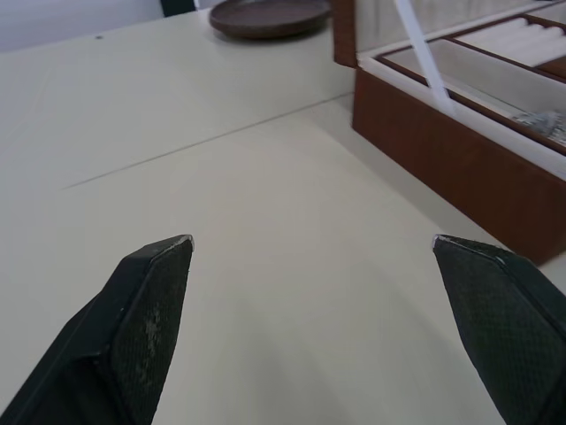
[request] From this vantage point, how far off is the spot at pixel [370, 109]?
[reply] 0.259 m
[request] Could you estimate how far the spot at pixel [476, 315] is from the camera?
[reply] 0.079 m
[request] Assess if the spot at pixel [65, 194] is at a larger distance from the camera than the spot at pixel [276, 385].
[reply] yep
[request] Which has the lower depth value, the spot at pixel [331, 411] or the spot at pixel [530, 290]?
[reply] the spot at pixel [530, 290]
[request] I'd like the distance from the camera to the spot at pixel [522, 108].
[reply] 0.227 m
